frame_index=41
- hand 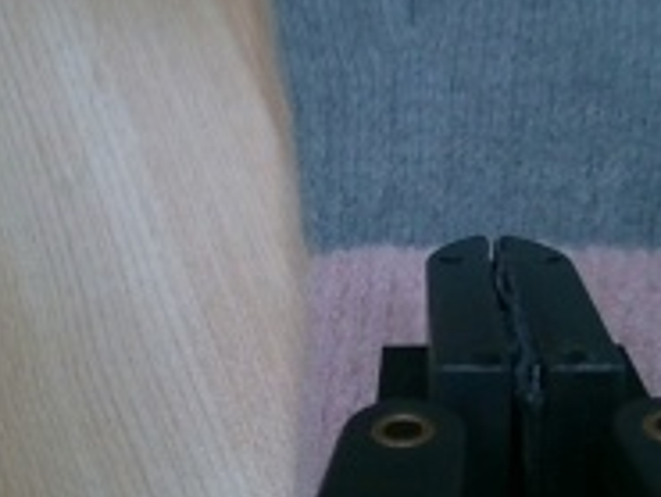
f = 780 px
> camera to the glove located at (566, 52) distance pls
148 mm
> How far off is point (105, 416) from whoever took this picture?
157 mm
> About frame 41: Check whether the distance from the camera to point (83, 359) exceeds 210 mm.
no
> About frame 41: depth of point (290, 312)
155 mm
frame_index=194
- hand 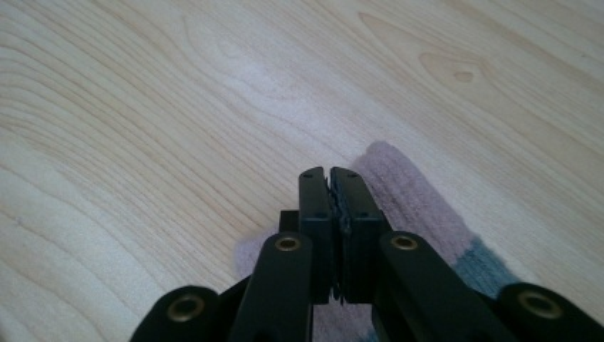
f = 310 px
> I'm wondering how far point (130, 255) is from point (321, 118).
102 mm
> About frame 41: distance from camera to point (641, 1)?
148 mm
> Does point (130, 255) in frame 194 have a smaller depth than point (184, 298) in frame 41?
yes
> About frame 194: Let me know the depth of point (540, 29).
162 mm
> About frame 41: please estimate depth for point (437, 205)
148 mm
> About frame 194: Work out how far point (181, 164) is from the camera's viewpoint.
140 mm
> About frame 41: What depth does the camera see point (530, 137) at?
146 mm
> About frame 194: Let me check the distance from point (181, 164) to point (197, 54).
58 mm
